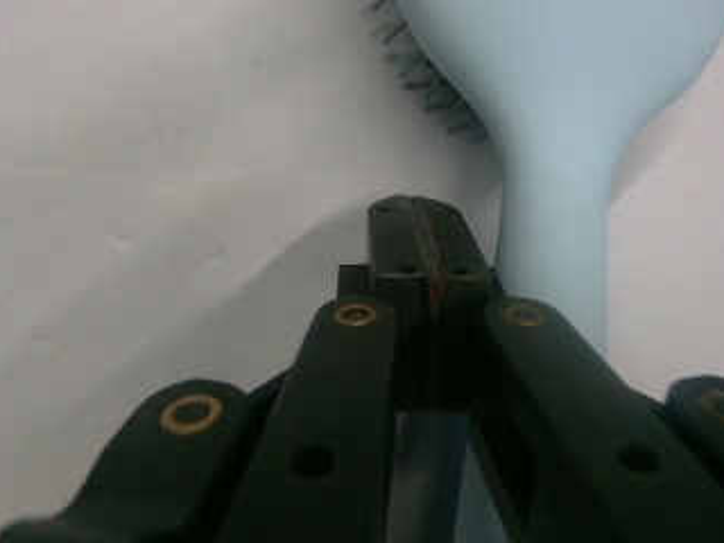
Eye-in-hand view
1. How far are the hairbrush @ <566, 102> and the spot at pixel <329, 227> from each other?
1) 2.6 cm 2) 5.3 cm
2) 5.3 cm
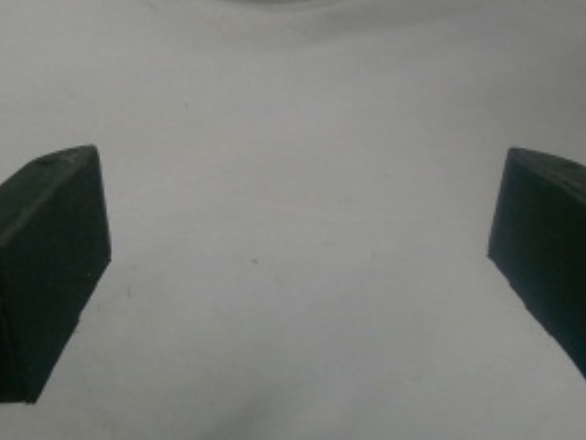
2. How far are the spot at pixel <577, 408> and the spot at pixel <123, 242> from each other?
1) 15.2 cm 2) 8.3 cm
1) 15.2 cm
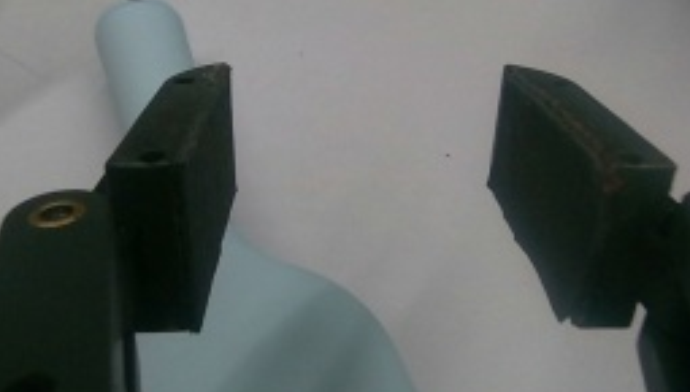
3. How far are the brush @ <304, 366> and the spot at pixel <363, 317> from each other?
1.9 cm.
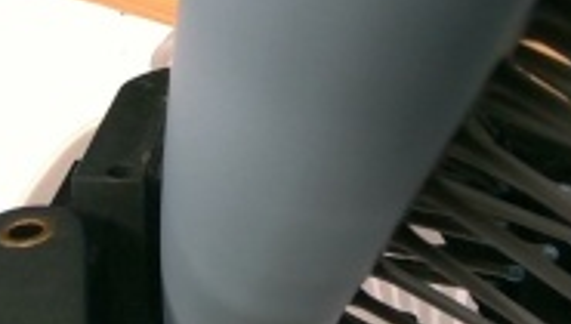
4. How far are the spot at pixel <7, 205> and the hairbrush @ <347, 44> from each other?
1) 28.4 cm 2) 14.9 cm 3) 54.3 cm 4) 7.8 cm
1) 28.4 cm
